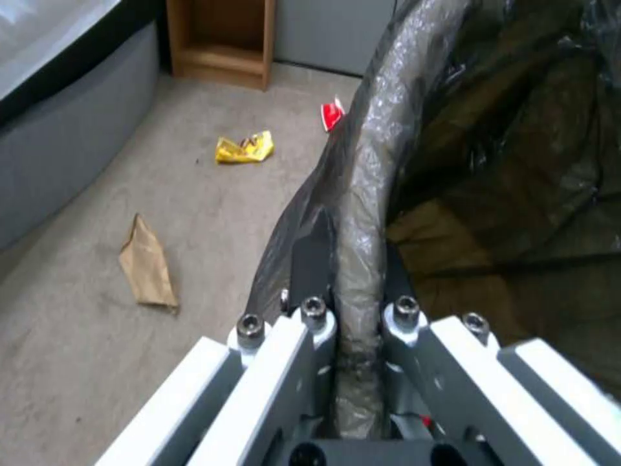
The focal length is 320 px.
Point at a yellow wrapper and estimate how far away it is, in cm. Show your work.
Location: (255, 149)
Opposite edges: (216, 153), (274, 144)
Size in the image = sqrt((274 - 216)^2 + (153 - 144)^2) = 59 px
True size: about 18.3 cm
Depth = focal length * true size / size in the image = 320 * 18.3 / 59 = 99.3 cm
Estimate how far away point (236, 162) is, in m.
0.961
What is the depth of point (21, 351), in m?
0.525
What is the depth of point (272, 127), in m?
1.138
